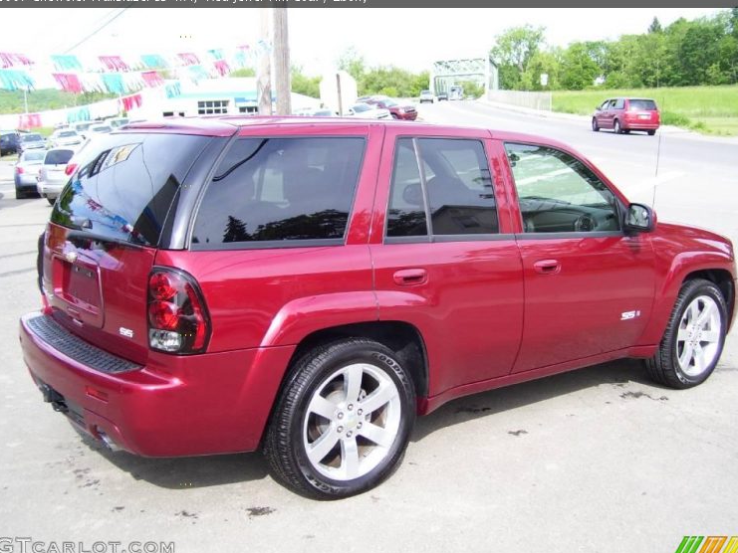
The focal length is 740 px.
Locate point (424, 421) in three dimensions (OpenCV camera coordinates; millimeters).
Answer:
(361, 938, 4755)

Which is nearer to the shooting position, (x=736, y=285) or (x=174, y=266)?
(x=174, y=266)

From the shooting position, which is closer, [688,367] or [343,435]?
[343,435]

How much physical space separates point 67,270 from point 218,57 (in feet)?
51.5

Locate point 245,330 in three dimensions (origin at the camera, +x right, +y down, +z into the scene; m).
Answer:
(-0.56, 0.25, 3.33)

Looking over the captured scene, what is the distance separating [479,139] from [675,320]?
2.00m

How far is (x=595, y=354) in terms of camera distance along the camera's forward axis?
190 inches

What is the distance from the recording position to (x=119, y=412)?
3.28 meters

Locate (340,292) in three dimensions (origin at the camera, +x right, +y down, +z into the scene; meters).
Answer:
(-0.14, 0.08, 3.57)

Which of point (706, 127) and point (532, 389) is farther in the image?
point (706, 127)

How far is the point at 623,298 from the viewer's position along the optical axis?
188 inches

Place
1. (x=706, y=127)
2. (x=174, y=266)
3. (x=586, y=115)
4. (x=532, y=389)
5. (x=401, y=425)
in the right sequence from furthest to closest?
(x=586, y=115), (x=706, y=127), (x=532, y=389), (x=401, y=425), (x=174, y=266)

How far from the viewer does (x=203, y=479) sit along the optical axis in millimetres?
3925

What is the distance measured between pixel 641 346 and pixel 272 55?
398 inches

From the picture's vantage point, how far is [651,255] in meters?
4.88

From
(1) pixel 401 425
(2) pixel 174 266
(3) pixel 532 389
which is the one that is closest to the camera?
(2) pixel 174 266

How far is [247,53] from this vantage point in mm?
18466

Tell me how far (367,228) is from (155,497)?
68.1 inches

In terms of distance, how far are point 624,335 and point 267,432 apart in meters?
2.58

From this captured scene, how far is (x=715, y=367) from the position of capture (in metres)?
5.66

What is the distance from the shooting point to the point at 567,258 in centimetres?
446

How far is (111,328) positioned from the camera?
3.51 m

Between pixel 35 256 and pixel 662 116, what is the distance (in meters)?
44.5
